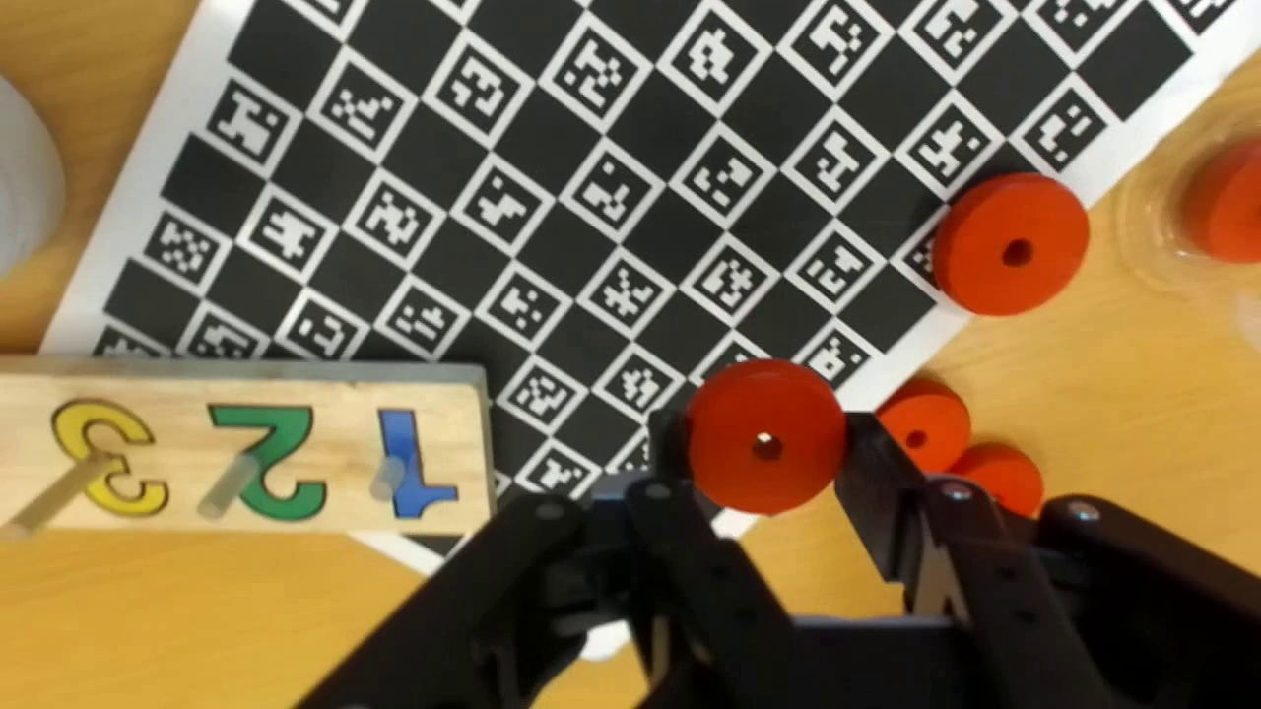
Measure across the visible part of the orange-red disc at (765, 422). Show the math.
Physical size ≈ 3.6 cm
Edge pixels: (765, 359), (765, 514)
Apparent size = 514 − 359 = 155 px
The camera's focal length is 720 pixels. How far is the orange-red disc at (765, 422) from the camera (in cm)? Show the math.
Distance from the camera = focal length × physical size ÷ apparent size = 720 × 3.6 ÷ 155 = 16.7 cm
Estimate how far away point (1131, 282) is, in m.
0.223
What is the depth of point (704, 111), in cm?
17.5
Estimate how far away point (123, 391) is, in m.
0.192
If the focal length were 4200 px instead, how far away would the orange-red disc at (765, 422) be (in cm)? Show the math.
Distance from the camera = focal length × physical size ÷ apparent size = 4200 × 3.6 ÷ 155 = 97.5 cm
